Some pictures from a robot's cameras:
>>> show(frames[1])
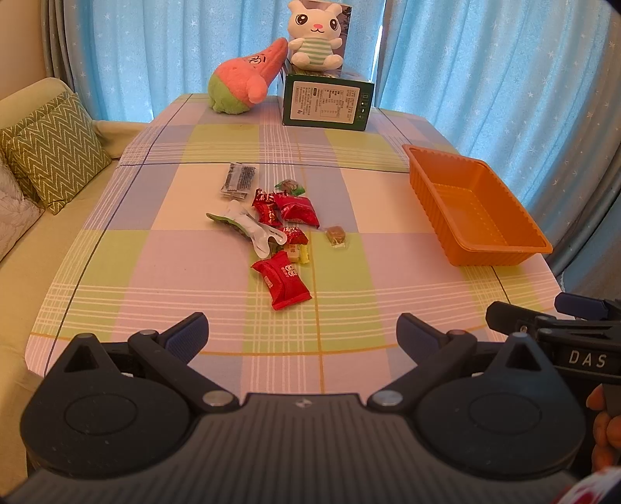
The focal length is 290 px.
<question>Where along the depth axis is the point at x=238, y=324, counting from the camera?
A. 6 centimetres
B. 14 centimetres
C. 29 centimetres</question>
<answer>C</answer>
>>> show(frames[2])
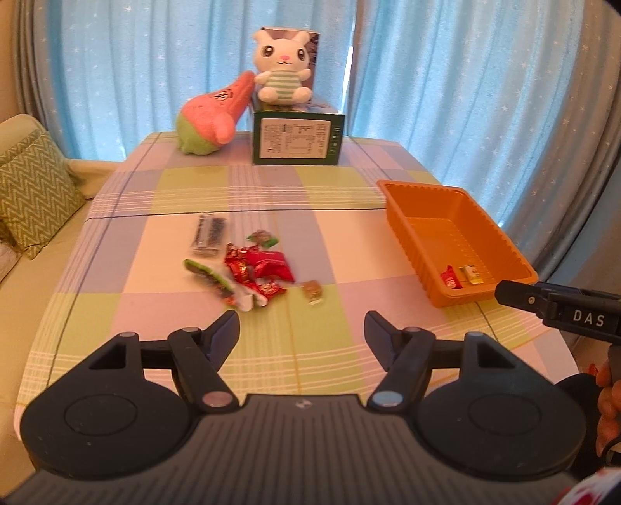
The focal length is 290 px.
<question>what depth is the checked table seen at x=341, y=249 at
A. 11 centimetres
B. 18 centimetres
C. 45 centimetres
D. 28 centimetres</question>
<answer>C</answer>
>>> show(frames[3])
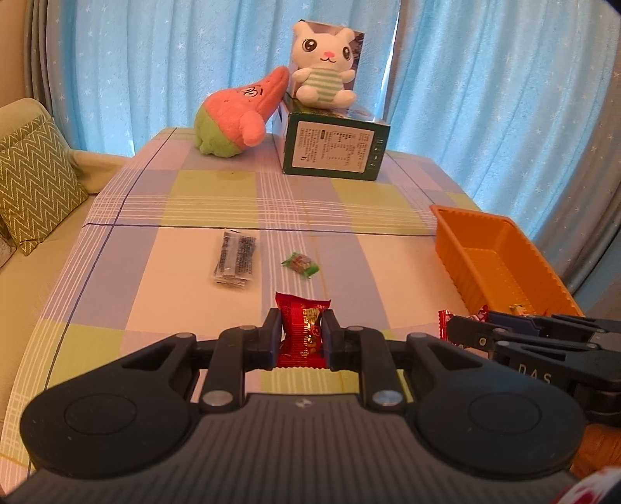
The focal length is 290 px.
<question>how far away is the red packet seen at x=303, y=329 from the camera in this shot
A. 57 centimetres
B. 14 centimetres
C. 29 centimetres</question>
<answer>B</answer>
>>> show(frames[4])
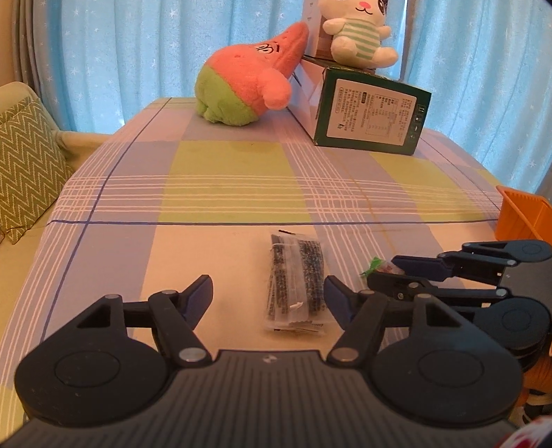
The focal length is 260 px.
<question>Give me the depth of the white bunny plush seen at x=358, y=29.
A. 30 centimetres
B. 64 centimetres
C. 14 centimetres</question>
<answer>A</answer>
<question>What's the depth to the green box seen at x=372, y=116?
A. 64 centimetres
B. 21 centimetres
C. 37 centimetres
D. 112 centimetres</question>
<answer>C</answer>
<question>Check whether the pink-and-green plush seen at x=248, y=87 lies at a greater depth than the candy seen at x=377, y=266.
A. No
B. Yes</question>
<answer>B</answer>
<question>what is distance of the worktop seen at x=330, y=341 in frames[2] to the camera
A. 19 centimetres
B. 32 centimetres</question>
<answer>B</answer>
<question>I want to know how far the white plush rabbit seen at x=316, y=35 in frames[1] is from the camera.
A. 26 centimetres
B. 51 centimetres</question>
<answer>B</answer>
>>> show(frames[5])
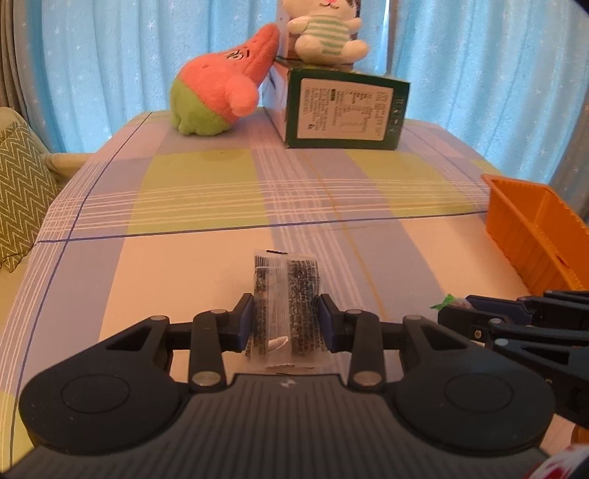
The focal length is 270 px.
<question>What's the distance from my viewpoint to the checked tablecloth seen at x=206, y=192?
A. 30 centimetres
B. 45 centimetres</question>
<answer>A</answer>
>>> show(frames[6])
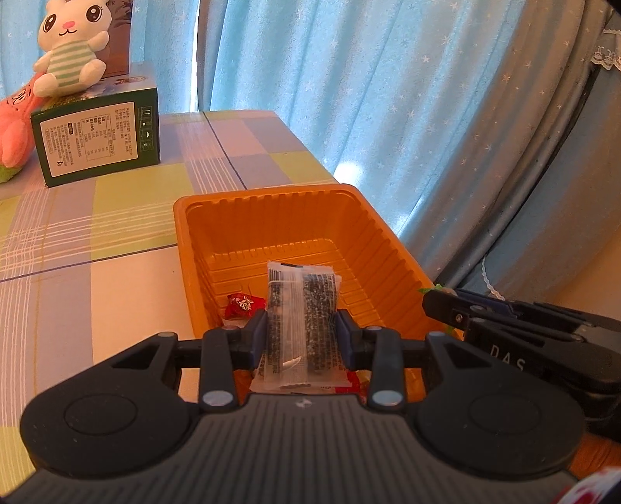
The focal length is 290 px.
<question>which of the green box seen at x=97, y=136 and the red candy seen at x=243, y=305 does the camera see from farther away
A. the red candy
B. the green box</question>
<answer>B</answer>
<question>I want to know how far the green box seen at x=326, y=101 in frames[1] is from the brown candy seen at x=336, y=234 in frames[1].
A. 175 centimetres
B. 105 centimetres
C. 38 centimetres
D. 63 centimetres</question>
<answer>C</answer>
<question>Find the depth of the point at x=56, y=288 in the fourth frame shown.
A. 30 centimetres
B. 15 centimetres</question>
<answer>B</answer>
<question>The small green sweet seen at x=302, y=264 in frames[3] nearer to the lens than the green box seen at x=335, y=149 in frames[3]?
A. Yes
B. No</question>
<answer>A</answer>
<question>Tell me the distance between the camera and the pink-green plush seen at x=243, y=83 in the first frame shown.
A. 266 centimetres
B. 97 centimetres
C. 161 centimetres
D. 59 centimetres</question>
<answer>D</answer>
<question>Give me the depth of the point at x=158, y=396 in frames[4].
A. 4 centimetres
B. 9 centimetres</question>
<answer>A</answer>
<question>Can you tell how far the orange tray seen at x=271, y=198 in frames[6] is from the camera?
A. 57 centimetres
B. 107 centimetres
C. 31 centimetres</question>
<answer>C</answer>
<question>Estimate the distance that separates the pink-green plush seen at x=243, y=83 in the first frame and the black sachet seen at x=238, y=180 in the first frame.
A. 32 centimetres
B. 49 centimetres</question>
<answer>A</answer>
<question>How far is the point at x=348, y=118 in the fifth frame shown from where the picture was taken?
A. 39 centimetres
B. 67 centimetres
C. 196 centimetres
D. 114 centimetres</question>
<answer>A</answer>
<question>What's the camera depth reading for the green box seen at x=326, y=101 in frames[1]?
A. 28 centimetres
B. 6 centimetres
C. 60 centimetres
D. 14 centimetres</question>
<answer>C</answer>
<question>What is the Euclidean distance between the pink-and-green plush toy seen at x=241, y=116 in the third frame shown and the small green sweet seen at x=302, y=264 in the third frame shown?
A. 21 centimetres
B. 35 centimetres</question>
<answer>B</answer>
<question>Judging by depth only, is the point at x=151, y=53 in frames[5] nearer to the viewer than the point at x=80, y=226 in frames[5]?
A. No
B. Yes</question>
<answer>A</answer>
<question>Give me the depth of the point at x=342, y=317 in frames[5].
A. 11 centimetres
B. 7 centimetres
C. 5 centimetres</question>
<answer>A</answer>
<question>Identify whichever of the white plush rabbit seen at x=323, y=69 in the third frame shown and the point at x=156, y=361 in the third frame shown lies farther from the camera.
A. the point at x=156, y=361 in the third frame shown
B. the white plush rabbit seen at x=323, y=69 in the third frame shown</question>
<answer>B</answer>
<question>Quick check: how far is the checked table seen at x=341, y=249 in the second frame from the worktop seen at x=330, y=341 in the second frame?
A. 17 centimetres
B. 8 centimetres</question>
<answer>A</answer>
